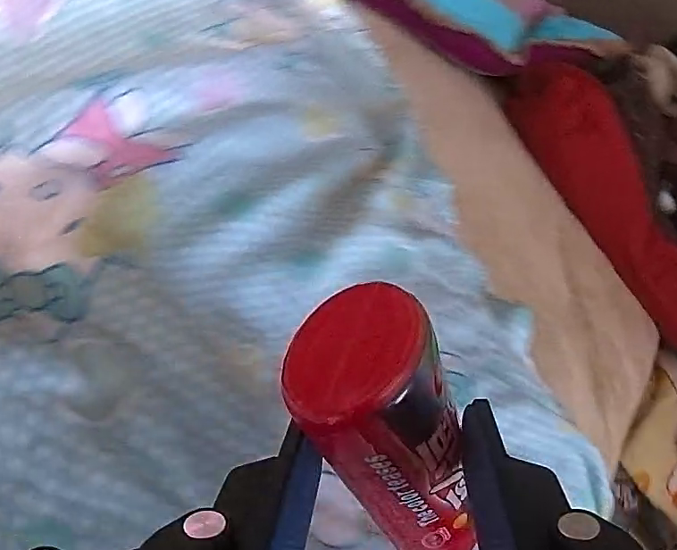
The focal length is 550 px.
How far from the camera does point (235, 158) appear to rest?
0.251 meters

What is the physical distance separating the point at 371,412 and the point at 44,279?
12.2 cm

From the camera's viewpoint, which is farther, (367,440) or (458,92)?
(458,92)

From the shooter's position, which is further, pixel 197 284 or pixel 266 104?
pixel 266 104

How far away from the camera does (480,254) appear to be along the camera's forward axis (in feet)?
1.376

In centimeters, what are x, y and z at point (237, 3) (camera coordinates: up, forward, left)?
(18.5, 33.9, 7.2)

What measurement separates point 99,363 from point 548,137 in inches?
27.65

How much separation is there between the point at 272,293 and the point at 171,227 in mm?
51

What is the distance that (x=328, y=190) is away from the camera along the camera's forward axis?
0.941 ft

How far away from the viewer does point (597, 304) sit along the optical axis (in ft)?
1.918

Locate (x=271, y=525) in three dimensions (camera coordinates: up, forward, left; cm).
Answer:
(-3.9, 8.0, 1.1)

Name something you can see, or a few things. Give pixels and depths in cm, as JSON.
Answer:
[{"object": "red tube", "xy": [387, 418], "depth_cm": 9.9}]

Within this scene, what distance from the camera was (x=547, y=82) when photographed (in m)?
0.724

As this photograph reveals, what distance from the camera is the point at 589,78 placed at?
2.351 ft

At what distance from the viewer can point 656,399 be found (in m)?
0.777

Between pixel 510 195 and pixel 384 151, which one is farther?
pixel 510 195

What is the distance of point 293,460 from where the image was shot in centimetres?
9.8

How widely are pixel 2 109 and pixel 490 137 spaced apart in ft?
1.845
